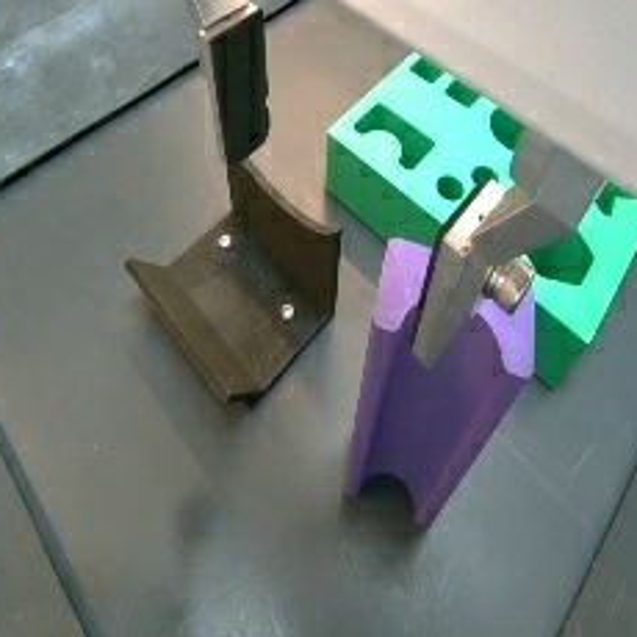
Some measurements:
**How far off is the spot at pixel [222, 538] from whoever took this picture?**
10.6 in from the camera.

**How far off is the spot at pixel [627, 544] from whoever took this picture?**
10.3 in from the camera.

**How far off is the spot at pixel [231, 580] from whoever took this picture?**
10.2 in from the camera.

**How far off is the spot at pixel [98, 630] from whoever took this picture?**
9.7 in from the camera.

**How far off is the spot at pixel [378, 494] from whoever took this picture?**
11.2 in from the camera.

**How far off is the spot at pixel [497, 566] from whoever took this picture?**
10.6 in from the camera.

